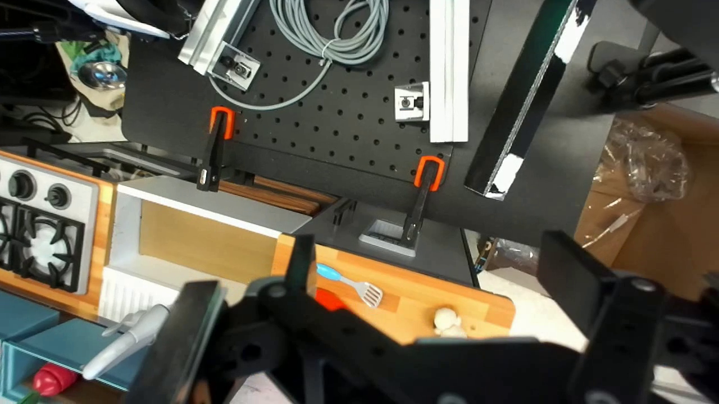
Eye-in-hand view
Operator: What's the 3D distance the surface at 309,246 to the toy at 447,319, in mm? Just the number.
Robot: 544
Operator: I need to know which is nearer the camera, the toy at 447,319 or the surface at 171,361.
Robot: surface at 171,361
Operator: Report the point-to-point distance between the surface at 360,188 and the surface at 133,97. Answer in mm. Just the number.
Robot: 352
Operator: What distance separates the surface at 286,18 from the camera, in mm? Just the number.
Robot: 498
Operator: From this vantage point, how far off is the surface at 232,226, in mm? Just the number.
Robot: 860
